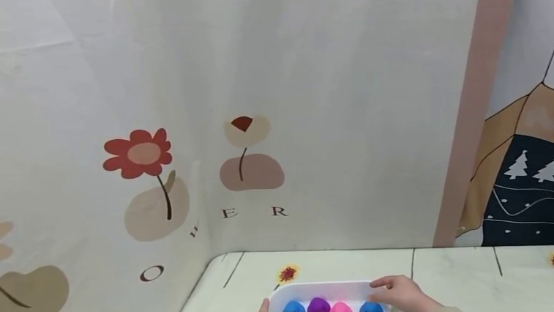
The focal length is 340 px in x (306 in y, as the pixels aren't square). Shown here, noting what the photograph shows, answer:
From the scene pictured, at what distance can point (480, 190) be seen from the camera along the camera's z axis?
0.67m

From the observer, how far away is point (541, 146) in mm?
589

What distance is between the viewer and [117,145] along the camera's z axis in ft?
2.06

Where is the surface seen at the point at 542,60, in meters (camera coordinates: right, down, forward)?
(0.442, -0.183, 0.506)

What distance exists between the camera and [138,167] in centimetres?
65.1

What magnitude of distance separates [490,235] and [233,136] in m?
0.63

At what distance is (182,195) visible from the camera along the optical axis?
0.74m

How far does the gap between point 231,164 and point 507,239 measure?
66.1cm

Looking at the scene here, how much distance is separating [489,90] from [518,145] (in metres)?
0.16

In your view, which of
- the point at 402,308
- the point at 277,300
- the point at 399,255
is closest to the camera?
the point at 402,308

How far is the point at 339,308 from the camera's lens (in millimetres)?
653

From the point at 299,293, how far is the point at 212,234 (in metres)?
0.28

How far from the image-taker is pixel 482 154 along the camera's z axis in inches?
24.34

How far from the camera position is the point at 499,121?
58.0 centimetres

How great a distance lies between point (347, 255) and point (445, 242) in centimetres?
24.4

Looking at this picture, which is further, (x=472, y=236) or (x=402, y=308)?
(x=472, y=236)

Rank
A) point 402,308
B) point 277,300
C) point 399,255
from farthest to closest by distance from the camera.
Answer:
point 399,255
point 277,300
point 402,308

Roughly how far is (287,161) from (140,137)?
263 mm

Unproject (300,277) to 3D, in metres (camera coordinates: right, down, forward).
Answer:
(0.054, 0.310, 0.789)

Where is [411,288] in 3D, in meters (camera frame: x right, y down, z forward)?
(0.223, 0.249, 0.542)

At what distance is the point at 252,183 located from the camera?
0.79 metres

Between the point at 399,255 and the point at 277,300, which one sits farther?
the point at 399,255
